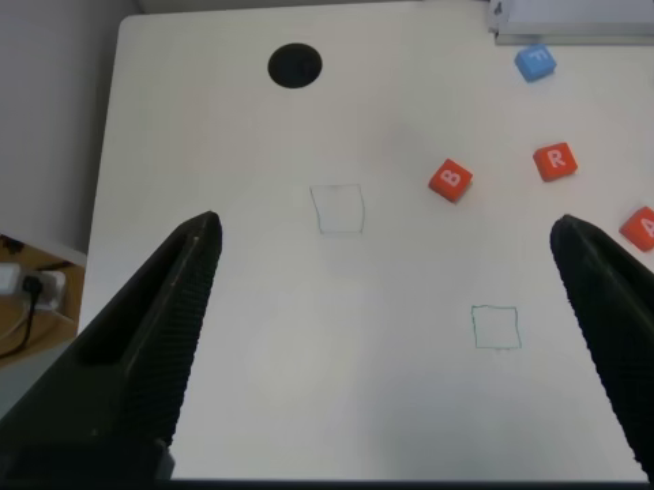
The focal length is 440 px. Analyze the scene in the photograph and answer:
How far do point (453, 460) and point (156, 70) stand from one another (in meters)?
0.487

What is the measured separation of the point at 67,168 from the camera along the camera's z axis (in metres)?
0.447

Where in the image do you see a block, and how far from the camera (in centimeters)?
[645, 227], 38.4 centimeters

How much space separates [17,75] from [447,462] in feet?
1.593

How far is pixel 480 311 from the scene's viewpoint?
389mm

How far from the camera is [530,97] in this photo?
44.8 centimetres

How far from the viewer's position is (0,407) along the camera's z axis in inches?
22.10

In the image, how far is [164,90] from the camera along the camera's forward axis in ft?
1.573

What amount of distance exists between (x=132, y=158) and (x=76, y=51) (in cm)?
12.7

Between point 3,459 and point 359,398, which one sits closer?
point 3,459

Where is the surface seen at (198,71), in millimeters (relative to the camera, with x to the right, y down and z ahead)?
(-139, -189, 484)

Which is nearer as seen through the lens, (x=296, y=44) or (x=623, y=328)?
(x=623, y=328)

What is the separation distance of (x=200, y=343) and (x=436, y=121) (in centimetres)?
31.5

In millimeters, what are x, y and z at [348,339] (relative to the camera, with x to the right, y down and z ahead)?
(19, 84, 390)

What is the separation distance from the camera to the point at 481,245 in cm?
40.6

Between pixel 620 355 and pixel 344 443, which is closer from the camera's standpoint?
pixel 620 355

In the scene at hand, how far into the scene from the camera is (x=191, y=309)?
103 millimetres

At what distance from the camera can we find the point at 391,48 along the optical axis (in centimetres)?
47.6
